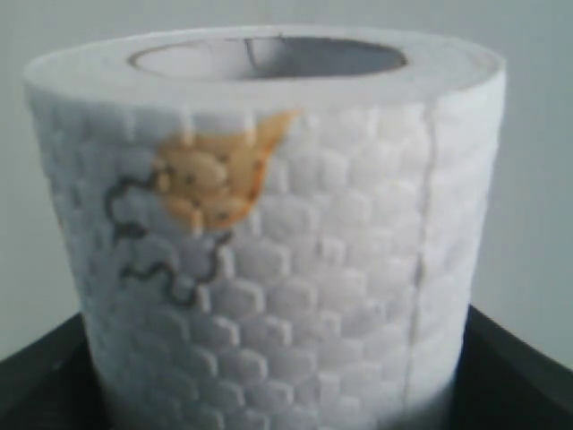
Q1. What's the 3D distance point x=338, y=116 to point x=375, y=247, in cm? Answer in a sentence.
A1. The straight-line distance between point x=338, y=116 and point x=375, y=247 is 1.9 cm.

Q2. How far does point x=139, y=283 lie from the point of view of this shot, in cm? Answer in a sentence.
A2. The range from the camera to point x=139, y=283 is 6.1 cm.

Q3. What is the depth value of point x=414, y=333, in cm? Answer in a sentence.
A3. Looking through the camera, point x=414, y=333 is about 6.7 cm away.

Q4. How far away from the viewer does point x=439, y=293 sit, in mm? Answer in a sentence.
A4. Measured from the camera, point x=439, y=293 is 67 mm away.

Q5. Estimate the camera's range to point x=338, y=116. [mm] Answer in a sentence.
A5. The distance between the lens and point x=338, y=116 is 51 mm.

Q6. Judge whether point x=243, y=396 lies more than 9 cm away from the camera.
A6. No.

